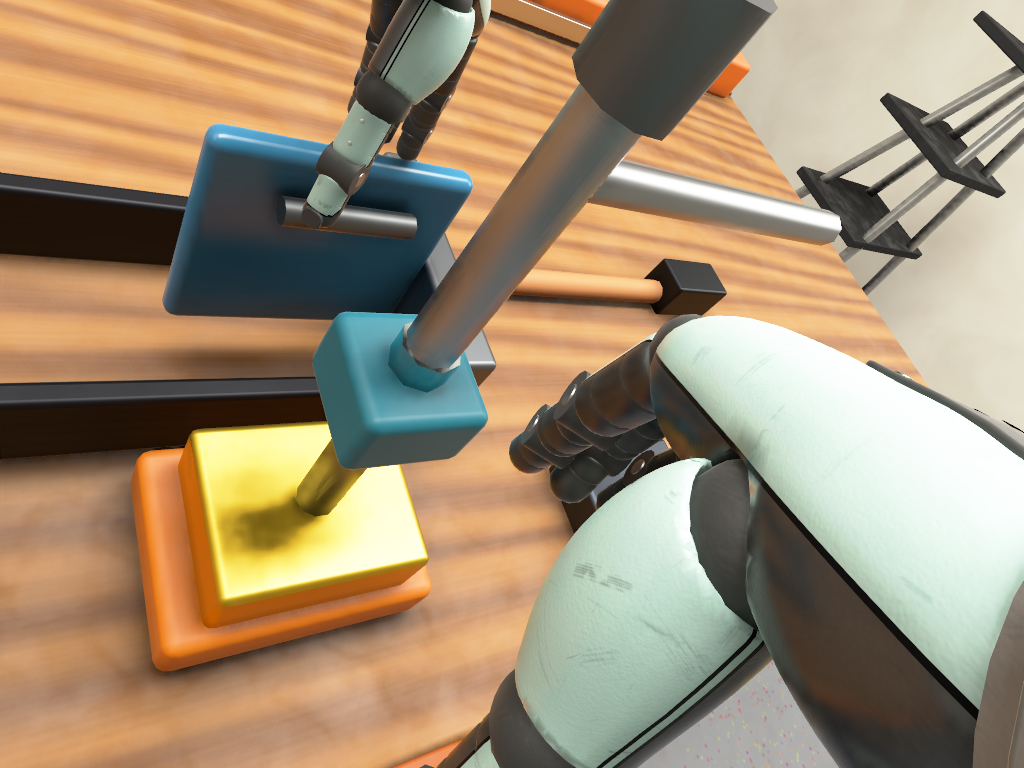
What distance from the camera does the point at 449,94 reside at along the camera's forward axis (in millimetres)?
358

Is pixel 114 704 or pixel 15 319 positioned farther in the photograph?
pixel 15 319

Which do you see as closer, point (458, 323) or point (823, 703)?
point (823, 703)

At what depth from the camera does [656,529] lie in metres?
0.088

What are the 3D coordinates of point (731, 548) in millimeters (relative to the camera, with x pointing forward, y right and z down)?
(83, 27, 20)

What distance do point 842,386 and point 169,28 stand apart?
756mm

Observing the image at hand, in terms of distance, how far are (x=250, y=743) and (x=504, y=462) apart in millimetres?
278

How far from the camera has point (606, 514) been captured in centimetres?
9.6

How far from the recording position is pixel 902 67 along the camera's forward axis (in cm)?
319.0

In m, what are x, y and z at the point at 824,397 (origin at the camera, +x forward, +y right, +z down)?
(0.085, 0.039, 0.002)

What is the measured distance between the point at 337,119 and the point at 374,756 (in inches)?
23.25

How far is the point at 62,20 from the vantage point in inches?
23.13

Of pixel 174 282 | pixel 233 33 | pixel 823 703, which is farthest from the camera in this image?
pixel 233 33

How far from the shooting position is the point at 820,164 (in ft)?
11.527

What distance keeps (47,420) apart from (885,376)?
0.407 metres

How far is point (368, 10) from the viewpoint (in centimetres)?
86.1

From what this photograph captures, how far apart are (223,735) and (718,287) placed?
2.281 ft

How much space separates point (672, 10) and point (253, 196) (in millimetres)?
276

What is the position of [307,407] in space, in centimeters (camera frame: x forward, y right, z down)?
(45.5, -13.6, 1.6)

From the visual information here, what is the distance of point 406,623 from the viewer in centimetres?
45.9

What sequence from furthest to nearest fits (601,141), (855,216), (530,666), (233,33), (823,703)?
(855,216) → (233,33) → (601,141) → (530,666) → (823,703)

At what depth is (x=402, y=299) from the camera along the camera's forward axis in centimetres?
50.8

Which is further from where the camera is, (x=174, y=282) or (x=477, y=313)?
(x=174, y=282)
